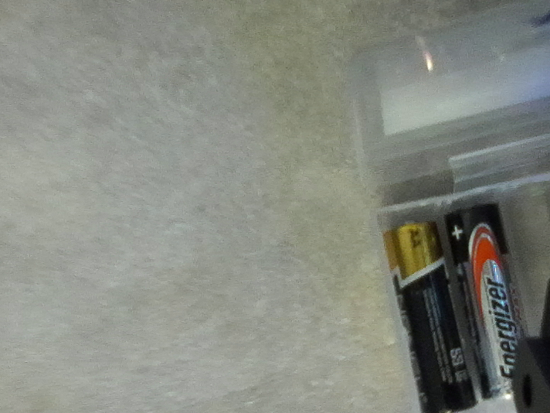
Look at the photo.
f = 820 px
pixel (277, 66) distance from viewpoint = 23 cm
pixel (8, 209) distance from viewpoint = 23 cm
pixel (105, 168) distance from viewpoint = 23 cm
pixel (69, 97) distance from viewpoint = 24 cm
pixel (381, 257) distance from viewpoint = 22 cm
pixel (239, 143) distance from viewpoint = 23 cm
